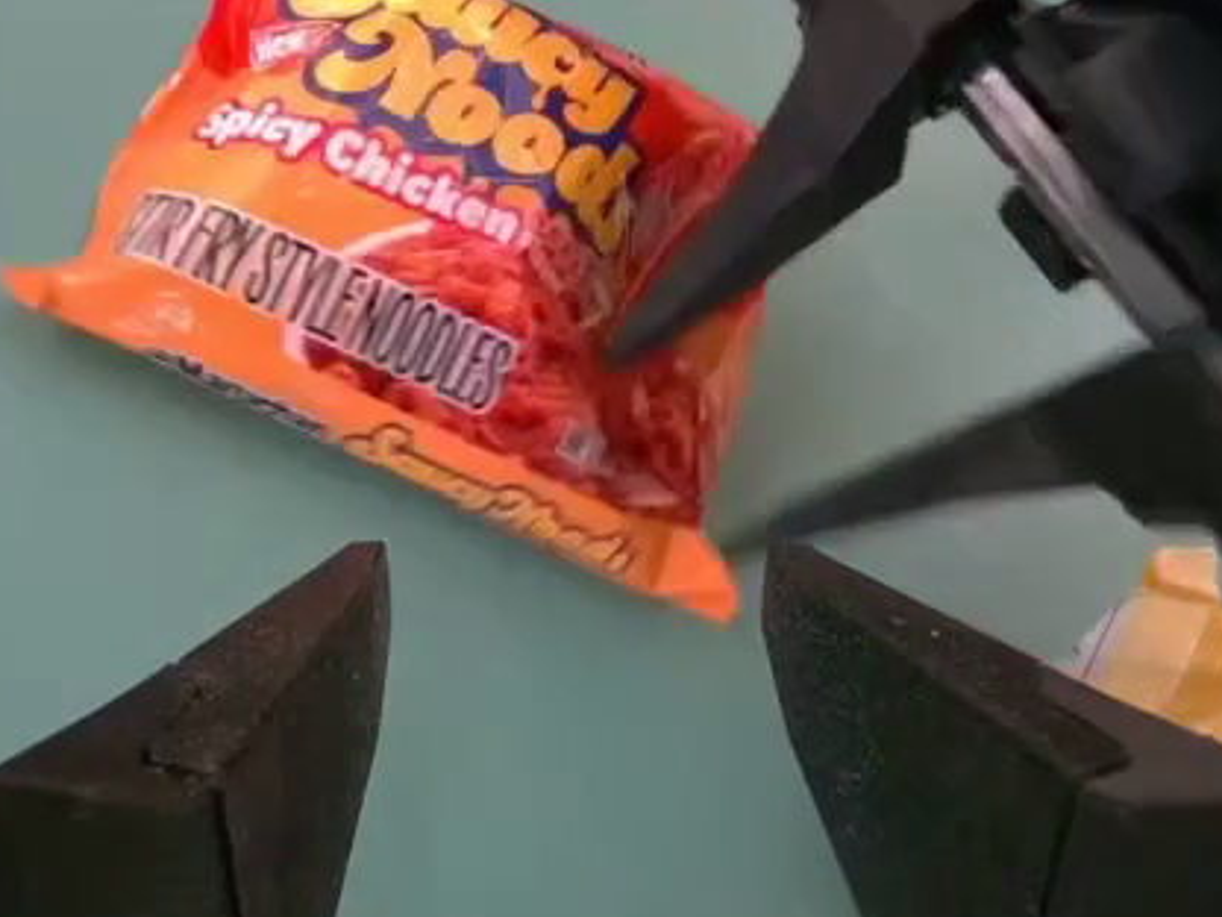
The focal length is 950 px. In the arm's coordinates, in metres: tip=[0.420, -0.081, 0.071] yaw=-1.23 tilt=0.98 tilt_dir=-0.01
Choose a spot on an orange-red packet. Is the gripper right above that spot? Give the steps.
Orange-red packet: at (647, 292)
Spot straight below the gripper: (370, 716)
Error right in the picture: about 0.031 m
Error up in the picture: about 0.071 m
Picture right, in the arm's axes = (cos(yaw), sin(yaw)) = (cos(-1.23), sin(-1.23)) = (0.334, -0.942)
Picture up, in the arm's axes = (-sin(yaw), cos(yaw)) = (0.942, 0.334)
Move = error right * picture right + error up * picture up = 0.031 * (0.334, -0.942) + 0.071 * (0.942, 0.334) = (0.077, -0.005) m
Goal = tip + move = (0.420, -0.081) + (0.077, -0.005) = (0.497, -0.086) m
Distance to move = sqrt(0.077^2 + (-0.005)^2) = 0.077 m
Lined up (within 0.02 m)? 0.077 >= 0.02, so no
